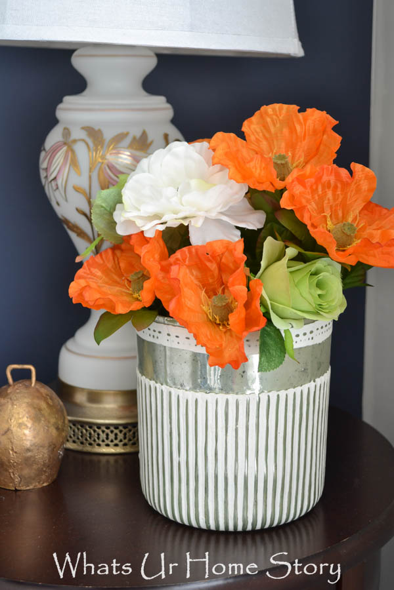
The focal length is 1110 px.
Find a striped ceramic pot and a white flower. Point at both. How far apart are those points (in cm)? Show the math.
Striped ceramic pot: pixel (232, 430), depth ≈ 87.5 cm
White flower: pixel (184, 196), depth ≈ 85.0 cm
Difference across the image ≈ 18.5 cm
Depth difference = 87.5 − 85.0 = 2.5 cm
Total distance = √(difference across the image² + depth difference²) = √(18.5² + 2.5²) = 18.7 cm
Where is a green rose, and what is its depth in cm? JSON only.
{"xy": [299, 287], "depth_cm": 82.5}
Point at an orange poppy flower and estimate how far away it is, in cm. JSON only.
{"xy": [278, 146], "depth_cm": 88.6}
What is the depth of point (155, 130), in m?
1.025
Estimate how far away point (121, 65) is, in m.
1.023
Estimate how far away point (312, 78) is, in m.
1.253
